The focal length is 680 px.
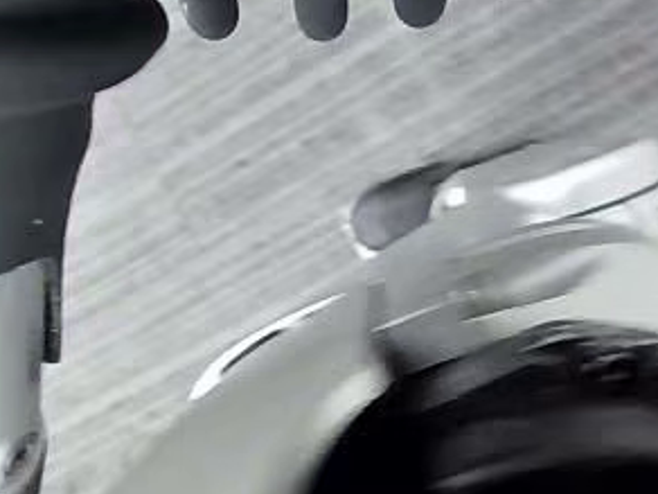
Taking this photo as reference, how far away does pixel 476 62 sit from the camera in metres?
0.62

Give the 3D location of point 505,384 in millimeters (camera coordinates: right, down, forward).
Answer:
(44, 34, 172)

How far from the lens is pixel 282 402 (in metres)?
0.11

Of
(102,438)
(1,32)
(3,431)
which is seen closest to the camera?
(1,32)

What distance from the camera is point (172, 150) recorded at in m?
0.68

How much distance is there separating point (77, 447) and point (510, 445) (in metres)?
0.67

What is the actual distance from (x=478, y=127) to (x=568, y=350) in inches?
18.55

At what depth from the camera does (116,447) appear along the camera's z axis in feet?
2.35

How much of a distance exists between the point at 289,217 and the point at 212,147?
0.337 feet

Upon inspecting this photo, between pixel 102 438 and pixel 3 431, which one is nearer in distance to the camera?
pixel 3 431

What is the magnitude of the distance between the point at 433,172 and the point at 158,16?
595mm

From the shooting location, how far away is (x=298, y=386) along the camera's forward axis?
0.366 ft

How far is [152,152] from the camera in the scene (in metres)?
0.68

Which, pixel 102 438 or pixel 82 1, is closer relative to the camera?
pixel 82 1

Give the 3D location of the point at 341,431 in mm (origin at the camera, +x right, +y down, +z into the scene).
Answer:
(2, 29, 111)

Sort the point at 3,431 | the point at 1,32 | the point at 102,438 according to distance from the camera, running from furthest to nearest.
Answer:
the point at 102,438
the point at 3,431
the point at 1,32

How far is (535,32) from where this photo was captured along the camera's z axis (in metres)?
0.61

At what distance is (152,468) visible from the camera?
4.09 inches

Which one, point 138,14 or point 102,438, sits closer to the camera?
point 138,14

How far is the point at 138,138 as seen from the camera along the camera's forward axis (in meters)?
0.68

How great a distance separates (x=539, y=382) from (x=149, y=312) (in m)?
0.57

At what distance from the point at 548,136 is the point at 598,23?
0.358ft

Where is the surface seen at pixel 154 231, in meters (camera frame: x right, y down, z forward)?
(-0.175, -0.017, 0.687)
